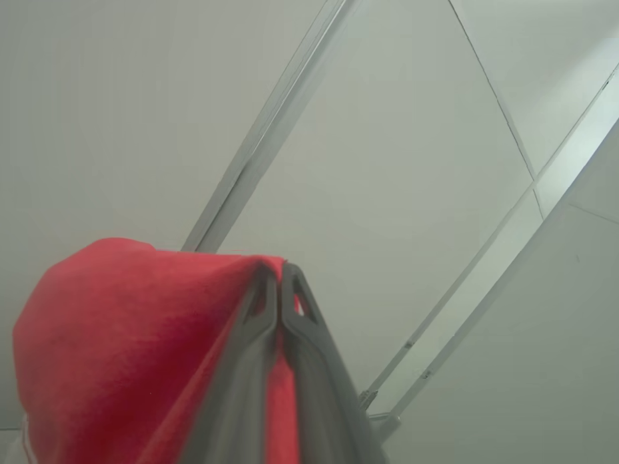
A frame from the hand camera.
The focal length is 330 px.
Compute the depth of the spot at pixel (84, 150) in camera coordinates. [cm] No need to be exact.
43 cm, roughly.
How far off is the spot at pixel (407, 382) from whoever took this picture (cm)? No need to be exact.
130 cm from the camera.
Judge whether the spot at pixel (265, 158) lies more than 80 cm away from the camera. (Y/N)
N
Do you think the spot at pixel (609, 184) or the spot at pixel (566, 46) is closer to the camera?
Should be the spot at pixel (566, 46).
